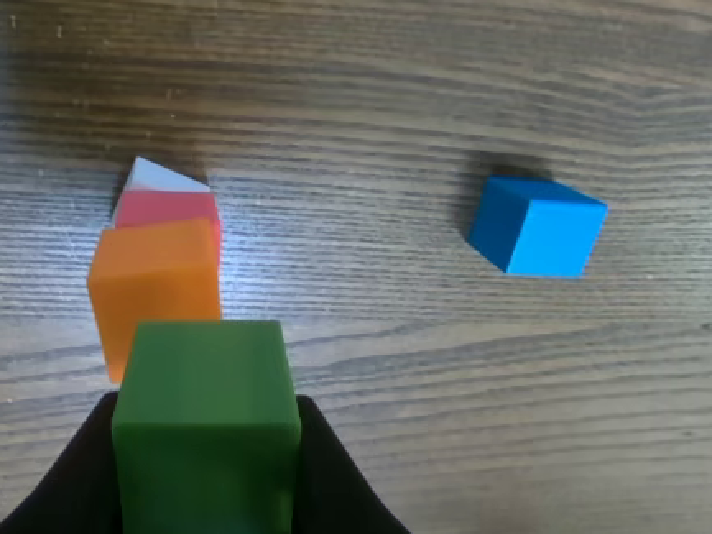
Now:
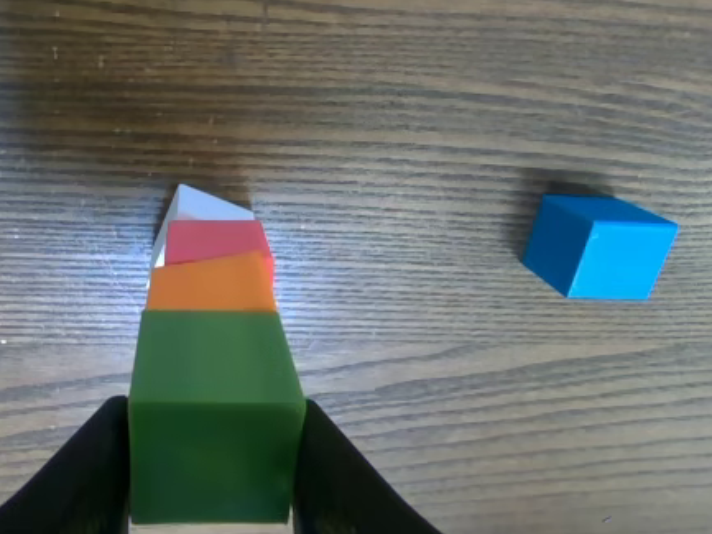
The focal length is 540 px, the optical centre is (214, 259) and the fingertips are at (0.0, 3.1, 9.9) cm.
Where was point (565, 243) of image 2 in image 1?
[505, 223]
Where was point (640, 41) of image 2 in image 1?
[576, 32]
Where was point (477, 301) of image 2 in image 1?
[426, 279]
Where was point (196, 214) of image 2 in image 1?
[152, 186]
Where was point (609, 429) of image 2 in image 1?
[548, 405]
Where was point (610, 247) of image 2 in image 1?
[546, 226]
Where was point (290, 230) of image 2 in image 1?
[245, 206]
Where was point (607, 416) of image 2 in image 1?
[547, 393]
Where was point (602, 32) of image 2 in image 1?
[541, 21]
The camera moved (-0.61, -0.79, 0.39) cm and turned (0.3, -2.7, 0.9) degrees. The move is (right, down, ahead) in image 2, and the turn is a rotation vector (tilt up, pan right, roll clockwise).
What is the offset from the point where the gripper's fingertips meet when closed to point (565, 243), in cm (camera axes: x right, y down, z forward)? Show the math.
In image 1: (505, 223)
Lens distortion: small
Corrected for the turn = (505, 223) rotated by (-0.3, 2.7, -0.9) degrees = (538, 220)
Parallax in x = 538 - 565 = -27 px
Pixels from centre = 538 - 214 = 324 px
Depth = (focal length * move right - pixels from centre * move ahead) / parallax = (540 * (-0.61) - 324 * 0.39) / (-27) = (-329.4 - 126.36) / (-27) = -455.76 / (-27) = 16.9 cm
Right of the camera = (x - centre x) * depth / focal length = (565 - 214) * 16.9 / 540 = 11.0 cm
Down from the camera = (y - centre y) * depth / focal length = (243 - 259) * 16.9 / 540 = -0.5 cm
Offset = (right, down, depth) - fingertips = (11.0, -0.5, 16.9) - (0.0, 3.1, 9.9) = (11.0, -3.6, 7.0) cm
Between the fingers? no
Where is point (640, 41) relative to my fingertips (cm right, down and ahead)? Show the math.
In image 1: (576, 32)
Lens distortion: small
Corrected for the turn = (576, 32) rotated by (-0.3, 2.7, -0.9) degrees = (609, 22)
Parallax in x = 609 - 640 = -31 px
Pixels from centre = 609 - 214 = 395 px
Depth = (focal length * move right - pixels from centre * move ahead) / parallax = (540 * (-0.61) - 395 * 0.39) / (-31) = (-329.4 - 154.05) / (-31) = -483.45 / (-31) = 15.6 cm
Right of the camera = (x - centre x) * depth / focal length = (640 - 214) * 15.6 / 540 = 12.3 cm
Down from the camera = (y - centre y) * depth / focal length = (41 - 259) * 15.6 / 540 = -6.3 cm
Offset = (right, down, depth) - fingertips = (12.3, -6.3, 15.6) - (0.0, 3.1, 9.9) = (12.3, -9.4, 5.7) cm
Between the fingers? no
